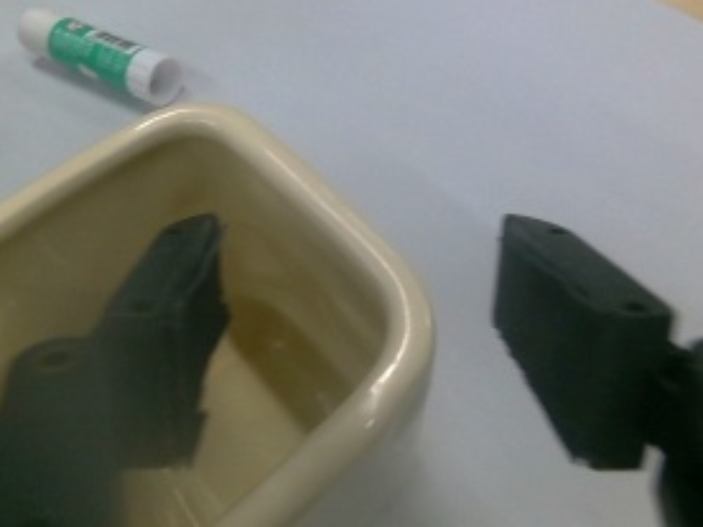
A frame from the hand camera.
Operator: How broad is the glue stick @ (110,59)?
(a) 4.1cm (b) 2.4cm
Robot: (b) 2.4cm
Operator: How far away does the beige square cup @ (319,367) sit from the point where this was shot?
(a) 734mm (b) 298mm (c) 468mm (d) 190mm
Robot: (d) 190mm
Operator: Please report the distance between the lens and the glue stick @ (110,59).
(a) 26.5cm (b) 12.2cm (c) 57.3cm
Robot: (a) 26.5cm
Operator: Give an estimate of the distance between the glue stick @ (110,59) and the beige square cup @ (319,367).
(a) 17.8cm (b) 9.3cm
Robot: (a) 17.8cm
